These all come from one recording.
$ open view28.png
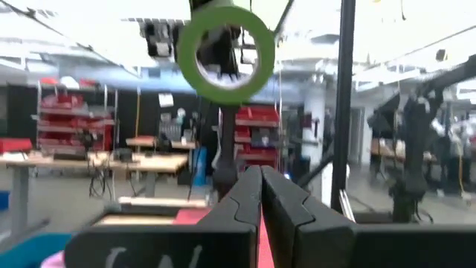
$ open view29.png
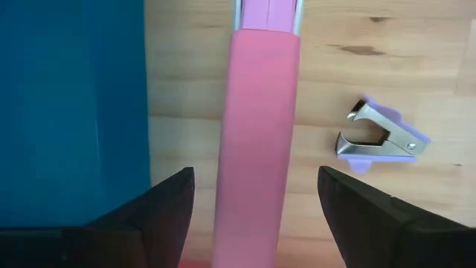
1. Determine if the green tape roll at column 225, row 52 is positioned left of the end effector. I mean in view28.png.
yes
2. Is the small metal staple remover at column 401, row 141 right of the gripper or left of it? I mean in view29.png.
right
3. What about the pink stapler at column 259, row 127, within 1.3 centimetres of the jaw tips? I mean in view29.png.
no
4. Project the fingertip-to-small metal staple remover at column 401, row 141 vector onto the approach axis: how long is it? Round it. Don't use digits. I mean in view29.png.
four centimetres
